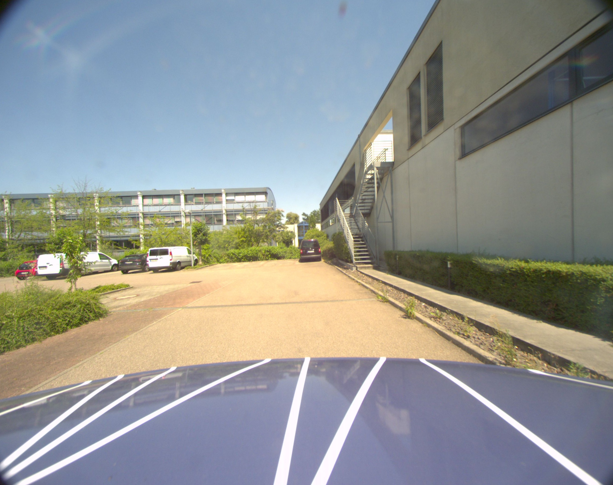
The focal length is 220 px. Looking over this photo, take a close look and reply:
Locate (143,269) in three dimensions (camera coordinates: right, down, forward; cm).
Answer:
(-1270, 212, 1743)

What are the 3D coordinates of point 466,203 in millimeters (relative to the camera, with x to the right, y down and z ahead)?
(4612, -1104, 6410)

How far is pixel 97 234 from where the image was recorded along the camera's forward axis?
96.4ft

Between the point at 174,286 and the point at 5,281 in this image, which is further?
the point at 5,281

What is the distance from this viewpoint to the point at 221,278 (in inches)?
507

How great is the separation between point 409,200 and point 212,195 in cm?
3218

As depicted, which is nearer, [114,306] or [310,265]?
[114,306]

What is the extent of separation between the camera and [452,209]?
7.04 meters

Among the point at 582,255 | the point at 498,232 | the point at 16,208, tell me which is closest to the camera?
the point at 582,255

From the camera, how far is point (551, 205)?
4.28m

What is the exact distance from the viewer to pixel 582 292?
2.88 meters

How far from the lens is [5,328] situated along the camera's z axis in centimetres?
396

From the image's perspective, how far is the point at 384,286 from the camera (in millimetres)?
7043

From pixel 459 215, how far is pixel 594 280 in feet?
13.4

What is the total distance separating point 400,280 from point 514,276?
165 inches

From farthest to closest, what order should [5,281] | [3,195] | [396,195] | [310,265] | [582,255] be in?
[3,195] → [5,281] → [310,265] → [396,195] → [582,255]

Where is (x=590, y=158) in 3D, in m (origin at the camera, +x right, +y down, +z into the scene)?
(4.71, -1.39, 3.69)

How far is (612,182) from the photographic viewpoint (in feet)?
11.3

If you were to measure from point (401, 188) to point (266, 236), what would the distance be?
1738 centimetres

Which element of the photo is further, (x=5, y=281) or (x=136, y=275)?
(x=5, y=281)

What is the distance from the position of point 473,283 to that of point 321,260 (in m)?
13.8

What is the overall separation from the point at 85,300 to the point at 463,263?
907 cm

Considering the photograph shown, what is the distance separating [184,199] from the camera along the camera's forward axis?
3310cm
